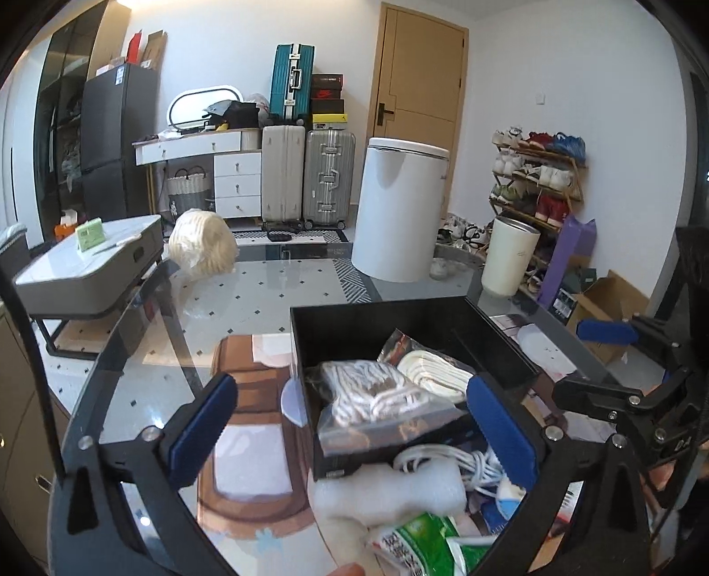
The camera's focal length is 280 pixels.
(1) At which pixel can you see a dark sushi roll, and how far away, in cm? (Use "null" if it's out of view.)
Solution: null
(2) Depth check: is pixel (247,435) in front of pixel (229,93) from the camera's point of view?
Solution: yes
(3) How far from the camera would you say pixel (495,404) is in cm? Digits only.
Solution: 8.1
